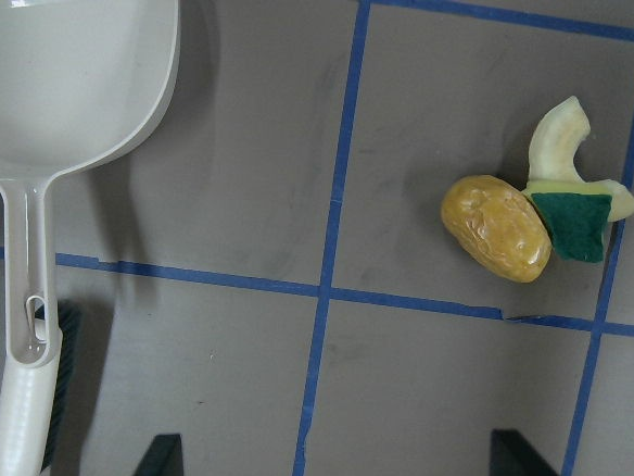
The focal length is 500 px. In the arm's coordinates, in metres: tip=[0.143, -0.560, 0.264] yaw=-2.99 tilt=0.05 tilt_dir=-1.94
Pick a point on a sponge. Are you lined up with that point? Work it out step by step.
Sponge: pixel (575, 220)
Where the gripper would land: (306, 312)
Gap right in the image: about 0.194 m
Gap up in the image: about 0.072 m
Image right, in the arm's axes = (cos(yaw), sin(yaw)) = (cos(-2.99), sin(-2.99)) = (-0.989, -0.151)
Image up, in the arm's axes = (-sin(yaw), cos(yaw)) = (0.151, -0.989)
Move = gap right * image right + gap up * image up = 0.194 * (-0.989, -0.151) + 0.072 * (0.151, -0.989) = (-0.181, -0.101) m
Goal = tip + move = (0.143, -0.560) + (-0.181, -0.101) = (-0.038, -0.661) m
Length of the move = sqrt((-0.181)^2 + (-0.101)^2) = 0.207 m
Lined up (within 0.02 m)? 0.207 >= 0.02, so no
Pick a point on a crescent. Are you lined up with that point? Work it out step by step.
Crescent: pixel (555, 137)
Where the gripper would land: (306, 312)
Gap right in the image: about 0.191 m
Gap up in the image: about 0.135 m
Image right, in the arm's axes = (cos(yaw), sin(yaw)) = (cos(-2.99), sin(-2.99)) = (-0.989, -0.151)
Image up, in the arm's axes = (-sin(yaw), cos(yaw)) = (0.151, -0.989)
Move = gap right * image right + gap up * image up = 0.191 * (-0.989, -0.151) + 0.135 * (0.151, -0.989) = (-0.169, -0.162) m
Goal = tip + move = (0.143, -0.560) + (-0.169, -0.162) = (-0.026, -0.722) m
Length of the move = sqrt((-0.169)^2 + (-0.162)^2) = 0.234 m
Lined up (within 0.02 m)? 0.234 >= 0.02, so no
